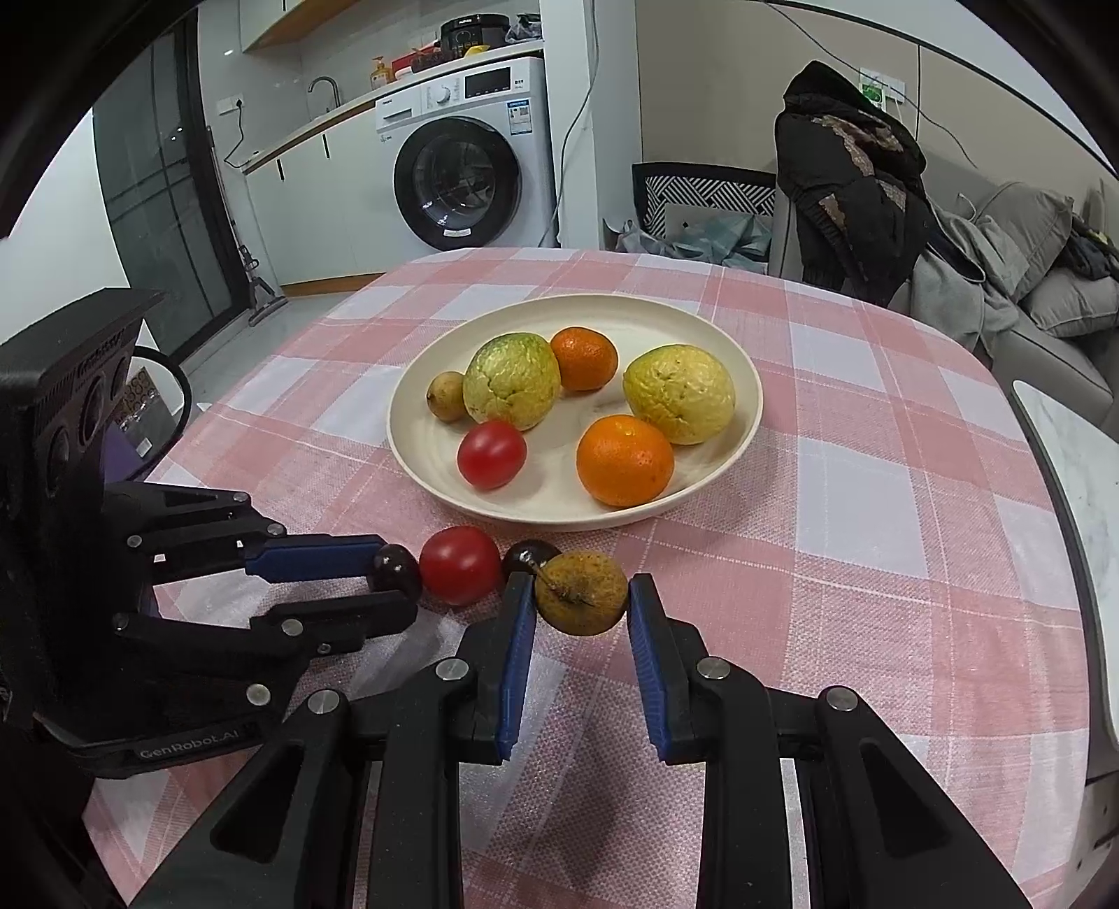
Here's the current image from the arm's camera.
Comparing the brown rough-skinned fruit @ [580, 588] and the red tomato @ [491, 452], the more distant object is the red tomato.
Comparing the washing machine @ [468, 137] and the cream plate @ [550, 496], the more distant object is the washing machine.
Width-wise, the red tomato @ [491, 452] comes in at 31 mm.
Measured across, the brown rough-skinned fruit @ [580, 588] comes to 25 mm.
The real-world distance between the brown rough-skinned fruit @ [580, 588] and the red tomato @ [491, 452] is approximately 90 mm.
